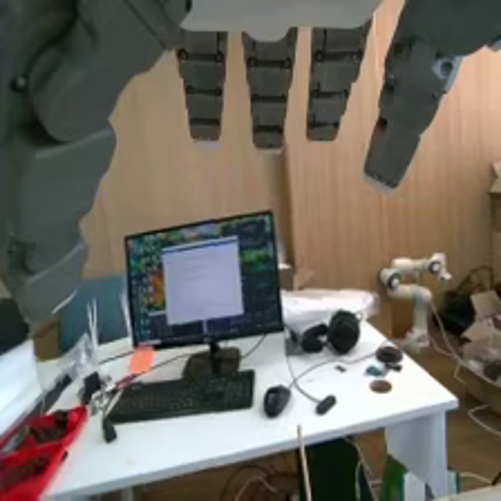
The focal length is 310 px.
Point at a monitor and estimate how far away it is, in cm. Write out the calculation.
Location: (206, 282)
Endpoints: (128, 297), (279, 278)
Size in pixels = √((279 - 128)² + (297 - 278)²) = 152 px
Physical size ≈ 54.6 cm
Distance from the camera = focal length · physical size / size in pixels = 310 · 54.6 / 152 = 111.4 cm
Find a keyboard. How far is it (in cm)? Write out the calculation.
Location: (227, 392)
Endpoints: (118, 404), (251, 390)
Size in pixels = √((251 - 118)² + (404 - 390)²) = 134 px
Physical size ≈ 42.6 cm
Distance from the camera = focal length · physical size / size in pixels = 310 · 42.6 / 134 = 98.6 cm
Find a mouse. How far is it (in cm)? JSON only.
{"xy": [278, 399], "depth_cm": 82.8}
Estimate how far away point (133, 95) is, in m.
2.612
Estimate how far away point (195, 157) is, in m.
2.693
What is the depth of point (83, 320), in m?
2.460
